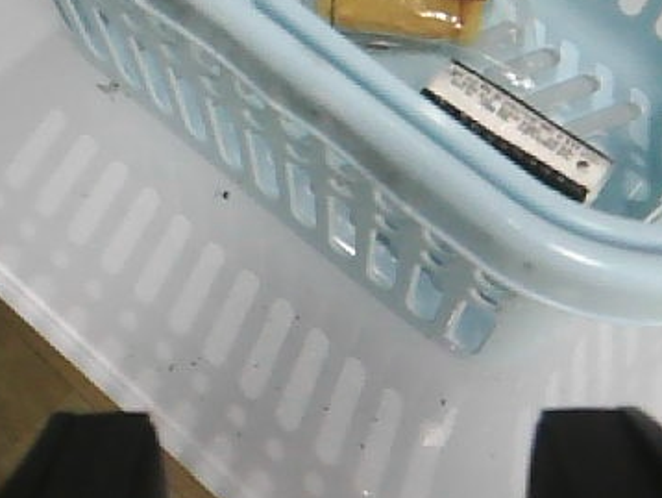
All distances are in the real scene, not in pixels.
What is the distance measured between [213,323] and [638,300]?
0.706 ft

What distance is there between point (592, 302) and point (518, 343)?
0.416 ft

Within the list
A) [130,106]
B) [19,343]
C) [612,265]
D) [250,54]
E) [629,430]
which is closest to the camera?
[629,430]

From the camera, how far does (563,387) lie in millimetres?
368

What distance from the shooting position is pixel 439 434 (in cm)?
35.8

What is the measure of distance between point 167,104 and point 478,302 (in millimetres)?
157

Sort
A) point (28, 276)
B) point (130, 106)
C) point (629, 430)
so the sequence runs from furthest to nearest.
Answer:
point (130, 106)
point (28, 276)
point (629, 430)

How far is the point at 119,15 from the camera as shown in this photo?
0.316 meters

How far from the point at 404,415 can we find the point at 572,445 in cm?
25.8

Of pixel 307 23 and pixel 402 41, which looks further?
pixel 402 41

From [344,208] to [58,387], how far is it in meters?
0.923

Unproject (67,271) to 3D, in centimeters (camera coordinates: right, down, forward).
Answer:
(-10.9, 0.9, 37.8)

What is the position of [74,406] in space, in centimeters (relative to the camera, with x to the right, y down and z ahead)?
(-31.8, 19.5, 113.8)

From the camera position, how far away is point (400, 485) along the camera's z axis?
1.150ft

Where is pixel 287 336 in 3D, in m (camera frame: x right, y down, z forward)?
(-0.018, 0.035, 0.371)

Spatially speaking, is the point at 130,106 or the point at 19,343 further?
the point at 19,343

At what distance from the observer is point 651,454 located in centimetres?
10.3

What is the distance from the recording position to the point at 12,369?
1150 millimetres

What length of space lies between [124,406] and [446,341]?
12.9 centimetres

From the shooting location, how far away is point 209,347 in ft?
1.206

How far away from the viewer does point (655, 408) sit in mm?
367

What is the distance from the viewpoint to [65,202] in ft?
1.276

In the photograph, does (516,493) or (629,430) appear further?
(516,493)
